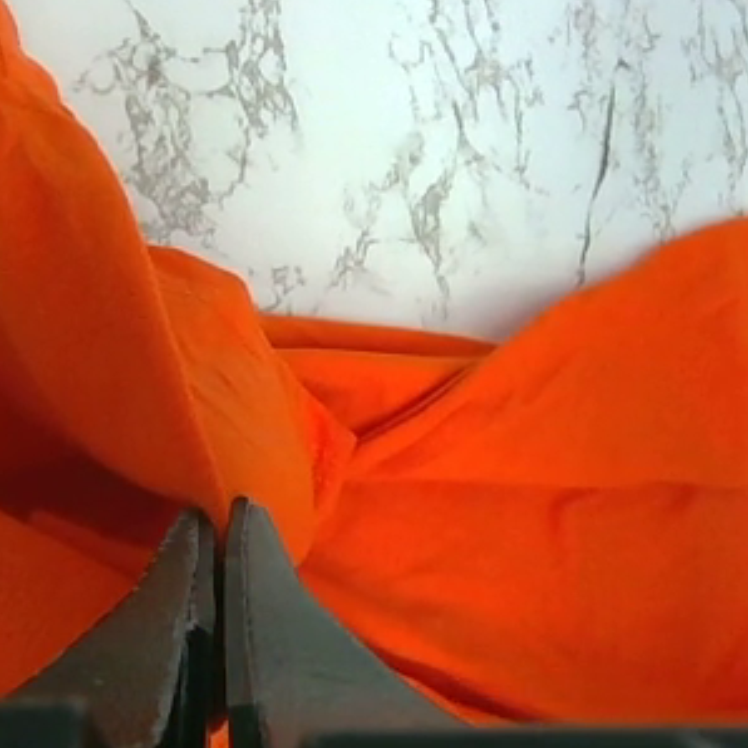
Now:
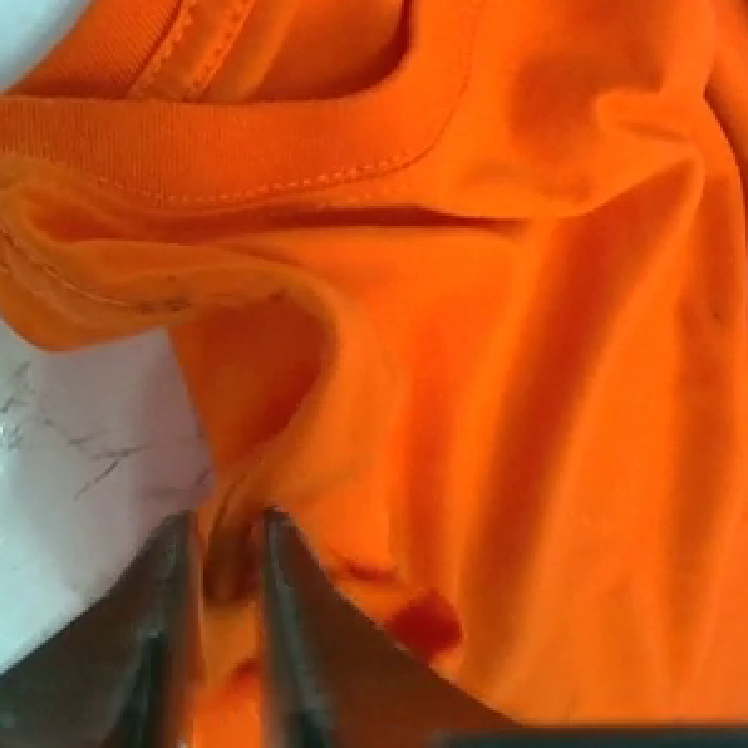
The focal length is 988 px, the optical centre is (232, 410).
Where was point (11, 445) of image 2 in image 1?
out of view
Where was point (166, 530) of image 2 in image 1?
on the gripper
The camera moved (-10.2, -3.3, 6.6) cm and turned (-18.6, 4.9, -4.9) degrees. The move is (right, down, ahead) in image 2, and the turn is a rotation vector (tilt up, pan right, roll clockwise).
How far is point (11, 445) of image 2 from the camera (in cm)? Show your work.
In image 1: out of view, so can't triangulate
Depth by eye ~ 18.9 cm
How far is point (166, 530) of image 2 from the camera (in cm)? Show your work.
In image 1: it moves with the camera, so can't triangulate
Depth by eye ~ 13.1 cm
